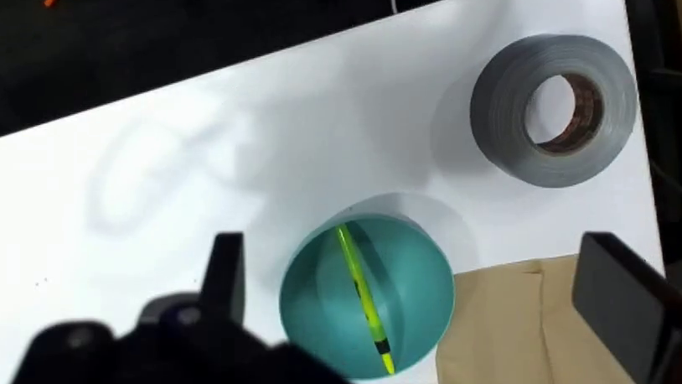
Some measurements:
the pen @ (364,293) range from camera: 64.6cm
3D dist the table @ (29,242) to the pen @ (364,293): 33.7cm
estimated 3D distance, the point at (335,58) to the bowl @ (423,302): 26.6cm
d(the point at (2,337), the point at (193,11)): 81.8cm
distance from camera to the table @ (29,242): 57.5cm
farther of the point at (193,11) and the bowl @ (423,302): the point at (193,11)
